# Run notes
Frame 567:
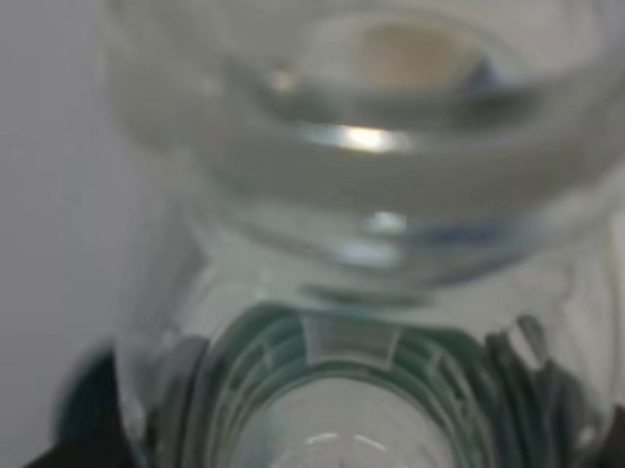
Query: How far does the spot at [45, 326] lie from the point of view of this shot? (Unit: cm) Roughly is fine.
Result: around 29 centimeters
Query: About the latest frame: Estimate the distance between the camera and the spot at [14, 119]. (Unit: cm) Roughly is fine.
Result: around 29 centimeters
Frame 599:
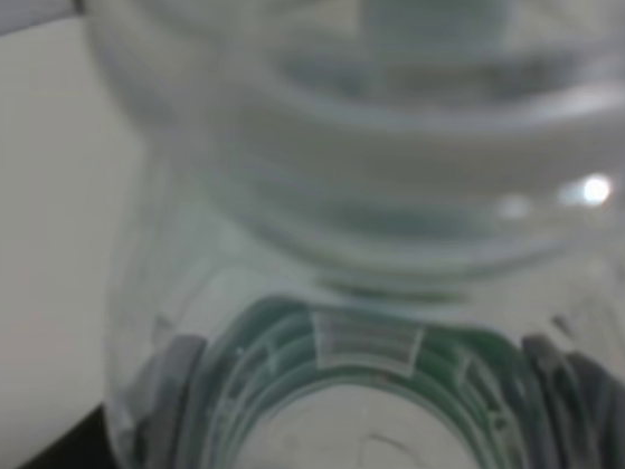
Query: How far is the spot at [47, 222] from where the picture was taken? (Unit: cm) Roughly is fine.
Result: around 20 centimeters
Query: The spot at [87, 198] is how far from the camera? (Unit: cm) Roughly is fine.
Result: around 21 centimeters
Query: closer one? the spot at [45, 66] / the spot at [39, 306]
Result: the spot at [39, 306]
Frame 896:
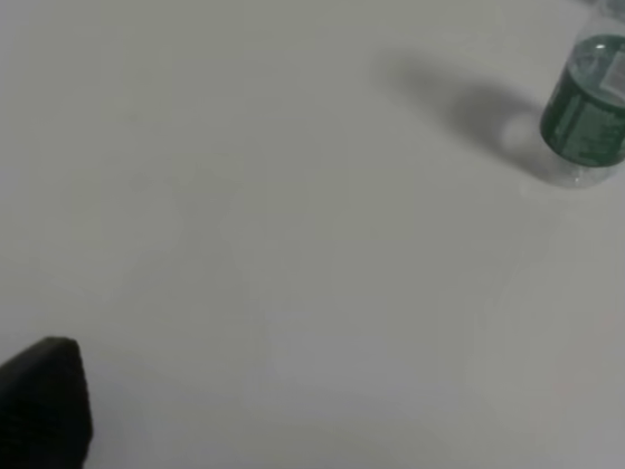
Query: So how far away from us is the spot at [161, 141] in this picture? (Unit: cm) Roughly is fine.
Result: around 40 centimeters
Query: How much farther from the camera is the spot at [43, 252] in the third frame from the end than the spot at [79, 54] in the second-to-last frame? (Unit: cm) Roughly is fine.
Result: 4 centimeters
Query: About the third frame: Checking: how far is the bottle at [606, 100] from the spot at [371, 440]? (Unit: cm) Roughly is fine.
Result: around 21 centimeters
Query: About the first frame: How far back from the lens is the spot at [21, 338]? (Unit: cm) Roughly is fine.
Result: around 29 centimeters
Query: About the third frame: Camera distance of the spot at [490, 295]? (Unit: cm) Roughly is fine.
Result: around 35 centimeters
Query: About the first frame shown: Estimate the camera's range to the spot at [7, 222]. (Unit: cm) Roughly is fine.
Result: around 29 centimeters
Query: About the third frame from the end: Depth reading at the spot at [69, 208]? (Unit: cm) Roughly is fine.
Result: around 29 centimeters
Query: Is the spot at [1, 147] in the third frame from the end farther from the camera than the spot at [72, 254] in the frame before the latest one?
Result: yes
